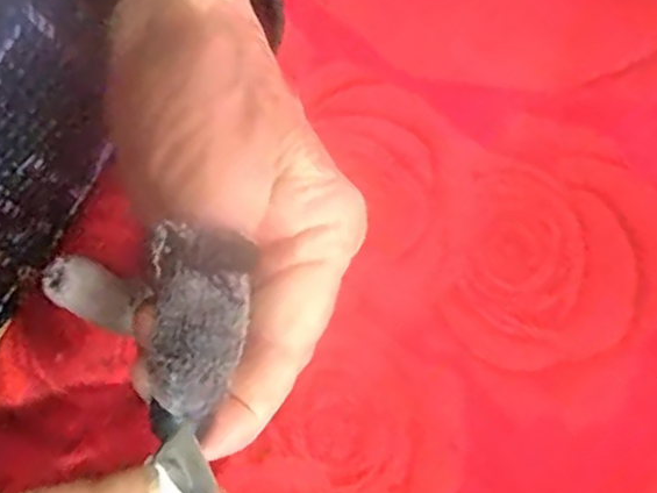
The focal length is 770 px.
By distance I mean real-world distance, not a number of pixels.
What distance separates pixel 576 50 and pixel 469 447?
159 mm

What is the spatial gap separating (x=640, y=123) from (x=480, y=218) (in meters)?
0.072

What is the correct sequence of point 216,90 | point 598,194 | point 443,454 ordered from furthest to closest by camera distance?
point 598,194 → point 443,454 → point 216,90

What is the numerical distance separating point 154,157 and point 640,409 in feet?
0.597

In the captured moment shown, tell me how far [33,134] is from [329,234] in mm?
93

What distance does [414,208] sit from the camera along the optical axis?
0.283 metres

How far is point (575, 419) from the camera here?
26.5cm

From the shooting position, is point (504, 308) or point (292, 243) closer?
point (292, 243)

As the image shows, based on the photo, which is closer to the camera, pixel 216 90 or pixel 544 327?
pixel 216 90

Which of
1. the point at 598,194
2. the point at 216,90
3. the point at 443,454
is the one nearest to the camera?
the point at 216,90

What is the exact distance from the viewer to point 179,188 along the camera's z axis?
0.198 meters

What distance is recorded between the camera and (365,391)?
0.263 meters

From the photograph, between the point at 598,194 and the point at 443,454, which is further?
the point at 598,194

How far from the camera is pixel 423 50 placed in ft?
0.998

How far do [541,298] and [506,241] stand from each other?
24 millimetres

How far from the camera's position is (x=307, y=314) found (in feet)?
0.673

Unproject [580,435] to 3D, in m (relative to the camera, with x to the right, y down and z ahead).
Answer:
(0.084, 0.064, 0.263)

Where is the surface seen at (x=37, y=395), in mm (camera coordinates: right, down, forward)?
(-98, 50, 253)

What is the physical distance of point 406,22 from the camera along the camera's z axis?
308mm

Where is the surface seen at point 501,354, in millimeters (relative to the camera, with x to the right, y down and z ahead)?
(60, 38, 271)

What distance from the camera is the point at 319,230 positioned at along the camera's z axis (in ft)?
0.676

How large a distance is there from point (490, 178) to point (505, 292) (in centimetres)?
4.4

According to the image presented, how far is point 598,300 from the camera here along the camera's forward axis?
0.910ft
